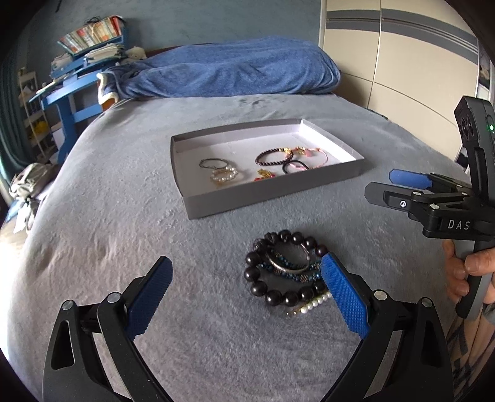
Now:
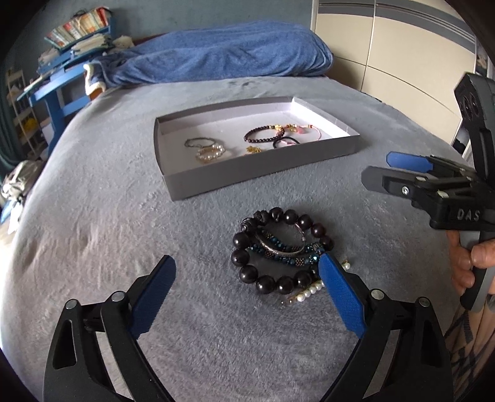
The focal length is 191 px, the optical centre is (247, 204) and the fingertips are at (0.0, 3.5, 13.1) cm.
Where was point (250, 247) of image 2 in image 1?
[261, 264]
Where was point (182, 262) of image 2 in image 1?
[199, 277]
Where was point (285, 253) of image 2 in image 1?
[291, 270]
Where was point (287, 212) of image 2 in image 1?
[294, 234]
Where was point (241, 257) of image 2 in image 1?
[253, 273]
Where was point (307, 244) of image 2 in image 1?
[312, 262]
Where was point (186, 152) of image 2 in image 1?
[201, 173]
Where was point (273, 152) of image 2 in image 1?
[282, 178]
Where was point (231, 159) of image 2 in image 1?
[244, 184]
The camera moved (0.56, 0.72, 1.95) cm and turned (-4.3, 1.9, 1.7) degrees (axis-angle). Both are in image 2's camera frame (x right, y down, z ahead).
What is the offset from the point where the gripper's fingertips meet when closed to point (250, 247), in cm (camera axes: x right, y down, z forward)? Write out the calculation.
Match in image 1: (261, 264)
Lens distortion: small
Without the rotation = (261, 264) rotated by (4.3, -1.9, -1.7) degrees = (256, 248)
Parallax in x = 256 − 250 = 6 px, too small to triangulate
Depth ≈ 15.8 cm
Right of the camera = (x − centre x) × depth / focal length = (250 − 247) × 15.8 / 191 = 0.2 cm
Down from the camera = (y − centre y) × depth / focal length = (247 − 204) × 15.8 / 191 = 3.6 cm
Offset = (right, down, depth) − fingertips = (0.2, 3.6, 15.8) − (0.0, 3.5, 13.1) = (0.2, 0.1, 2.7) cm
Between the fingers? no
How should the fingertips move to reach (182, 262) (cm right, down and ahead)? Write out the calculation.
Match in image 1: (199, 277)
Lens distortion: too large to triangulate
Depth ≈ 14.6 cm
Right of the camera ≈ -5.4 cm
Down from the camera ≈ 4.8 cm
Offset = (right, down, depth) − fingertips = (-5.4, 4.8, 14.6) − (0.0, 3.5, 13.1) = (-5.4, 1.3, 1.5) cm
Between the fingers? no
